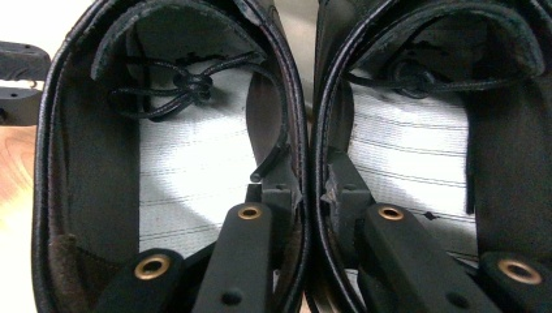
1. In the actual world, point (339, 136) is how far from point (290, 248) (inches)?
~4.3in
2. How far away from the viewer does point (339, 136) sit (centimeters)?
~17.7cm
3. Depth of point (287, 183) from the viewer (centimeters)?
~9.1cm
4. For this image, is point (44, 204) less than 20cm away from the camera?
yes
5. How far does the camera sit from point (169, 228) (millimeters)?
~189mm
